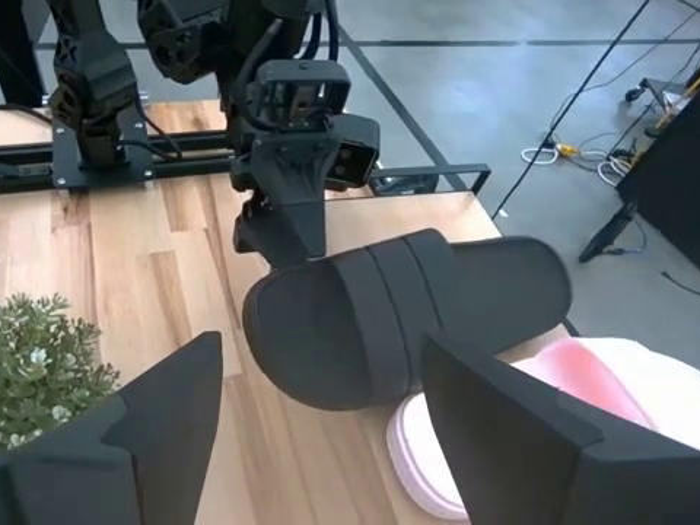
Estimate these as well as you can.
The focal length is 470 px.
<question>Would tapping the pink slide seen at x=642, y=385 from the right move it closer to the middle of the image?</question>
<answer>yes</answer>
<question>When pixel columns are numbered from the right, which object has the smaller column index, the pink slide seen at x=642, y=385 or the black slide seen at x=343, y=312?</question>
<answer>the pink slide</answer>
